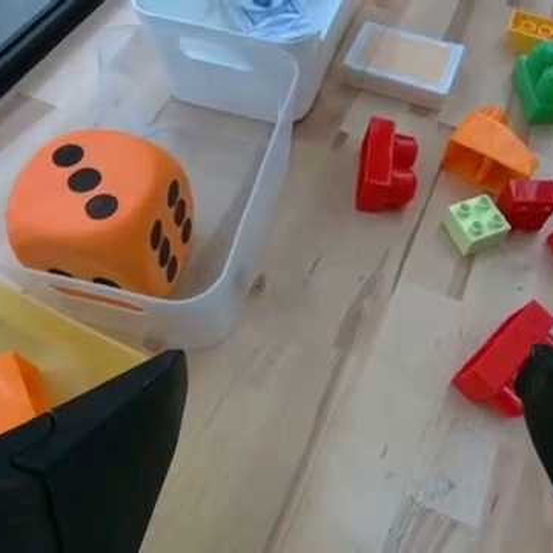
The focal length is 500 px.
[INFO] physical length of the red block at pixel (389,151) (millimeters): 67
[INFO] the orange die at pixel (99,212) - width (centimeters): 10
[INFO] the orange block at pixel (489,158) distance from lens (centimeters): 35
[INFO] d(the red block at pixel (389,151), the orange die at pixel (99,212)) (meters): 0.20
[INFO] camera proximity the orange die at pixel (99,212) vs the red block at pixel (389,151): orange die
